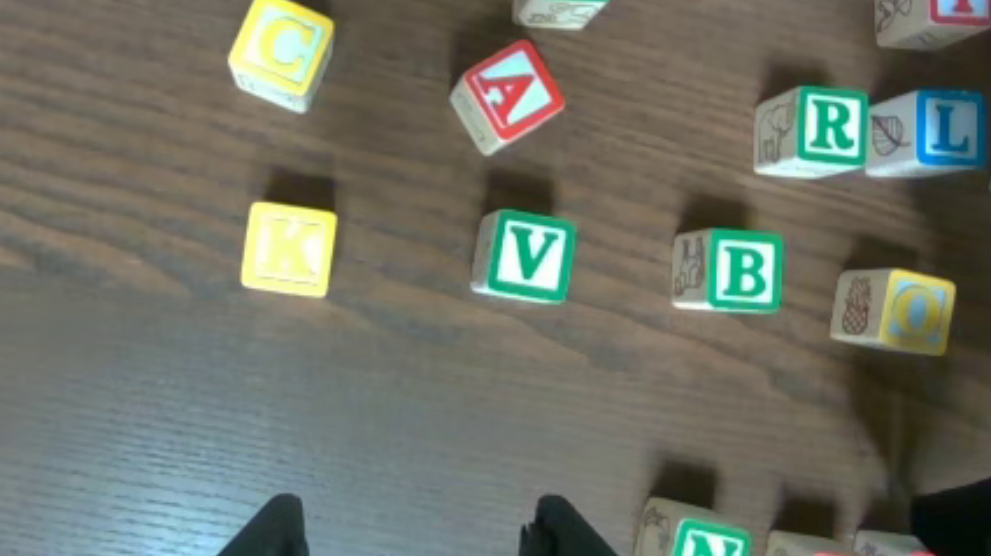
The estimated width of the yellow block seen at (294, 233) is 2.9 centimetres.
